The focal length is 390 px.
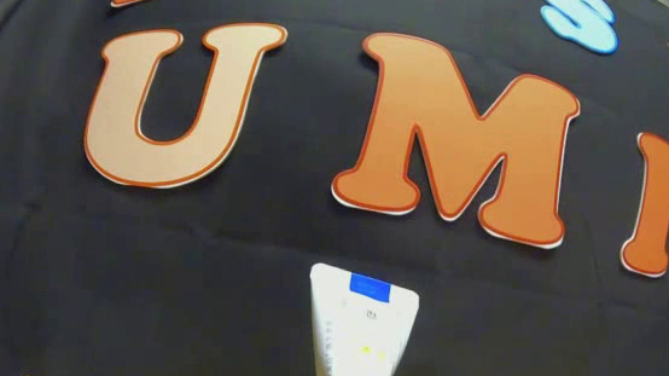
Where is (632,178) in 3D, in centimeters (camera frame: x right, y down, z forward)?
(58.3, -7.1, 60.9)

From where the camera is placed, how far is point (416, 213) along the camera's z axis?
22.01 inches

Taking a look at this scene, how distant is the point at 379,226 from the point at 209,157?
0.27m

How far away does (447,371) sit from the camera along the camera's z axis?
52.8cm

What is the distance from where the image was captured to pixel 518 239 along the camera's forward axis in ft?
1.85

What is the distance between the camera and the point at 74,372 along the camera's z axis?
474 millimetres

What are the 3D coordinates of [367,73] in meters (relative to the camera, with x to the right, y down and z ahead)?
(0.050, -0.208, 0.586)

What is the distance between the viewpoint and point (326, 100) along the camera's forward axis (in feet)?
1.88

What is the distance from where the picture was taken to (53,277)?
497mm

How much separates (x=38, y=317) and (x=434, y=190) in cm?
69.2

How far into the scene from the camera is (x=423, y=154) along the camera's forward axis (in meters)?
0.57

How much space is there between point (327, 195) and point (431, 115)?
8.46 inches

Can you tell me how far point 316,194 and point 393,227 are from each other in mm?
122

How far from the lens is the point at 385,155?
1.853ft

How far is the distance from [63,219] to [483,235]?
669 mm

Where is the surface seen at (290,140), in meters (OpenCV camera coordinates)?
(-0.063, -0.080, 0.559)

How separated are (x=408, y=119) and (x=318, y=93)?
14.1 centimetres

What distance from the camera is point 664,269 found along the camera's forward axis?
0.58m
